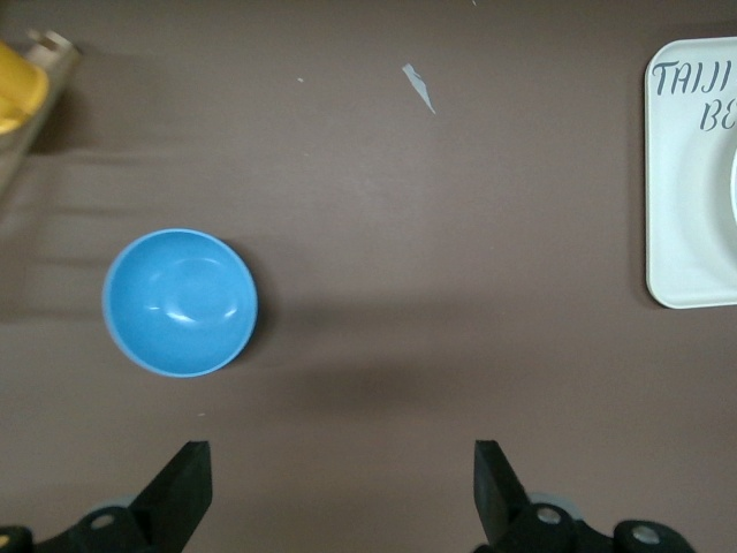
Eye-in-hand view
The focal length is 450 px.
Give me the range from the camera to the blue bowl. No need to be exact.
around 44 centimeters
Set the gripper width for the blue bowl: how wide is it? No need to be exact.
around 14 centimeters
